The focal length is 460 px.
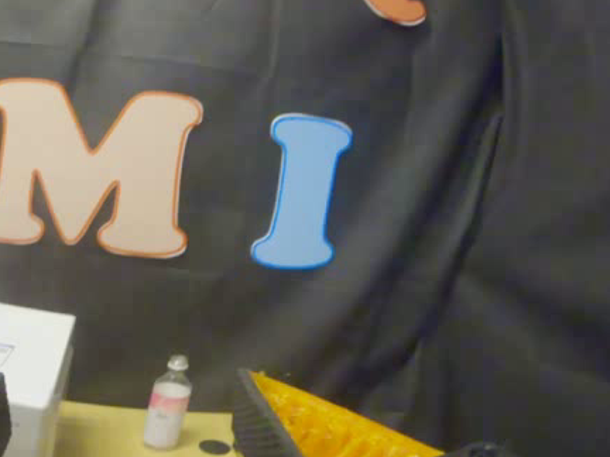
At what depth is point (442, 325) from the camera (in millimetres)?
934

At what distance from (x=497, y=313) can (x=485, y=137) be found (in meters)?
0.390

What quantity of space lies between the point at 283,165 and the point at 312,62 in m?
0.224

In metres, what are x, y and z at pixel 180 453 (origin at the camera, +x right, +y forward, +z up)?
(-0.165, 0.647, -0.425)

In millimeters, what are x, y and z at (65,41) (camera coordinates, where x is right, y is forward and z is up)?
(-390, 635, 372)

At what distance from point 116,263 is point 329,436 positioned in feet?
2.214

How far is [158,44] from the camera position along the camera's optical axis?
69.5 cm

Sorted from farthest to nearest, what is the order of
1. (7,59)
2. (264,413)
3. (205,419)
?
1. (205,419)
2. (7,59)
3. (264,413)

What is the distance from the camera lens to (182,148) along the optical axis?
72.6 centimetres

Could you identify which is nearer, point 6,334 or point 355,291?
point 6,334

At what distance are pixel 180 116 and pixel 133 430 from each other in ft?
2.047

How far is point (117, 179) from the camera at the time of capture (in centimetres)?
69.3

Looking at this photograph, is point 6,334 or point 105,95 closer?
point 6,334

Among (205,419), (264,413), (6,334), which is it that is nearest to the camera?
(264,413)

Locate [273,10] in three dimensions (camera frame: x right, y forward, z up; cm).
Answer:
(-2.9, 75.8, 45.3)

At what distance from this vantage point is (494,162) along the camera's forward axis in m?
0.890

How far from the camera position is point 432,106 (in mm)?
863

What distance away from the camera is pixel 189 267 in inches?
29.70

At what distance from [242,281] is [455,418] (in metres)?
0.570

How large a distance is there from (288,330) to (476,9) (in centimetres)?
87.3

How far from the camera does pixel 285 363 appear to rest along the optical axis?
838 millimetres

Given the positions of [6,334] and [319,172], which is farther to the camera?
[319,172]

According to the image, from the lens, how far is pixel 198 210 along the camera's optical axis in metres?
0.747
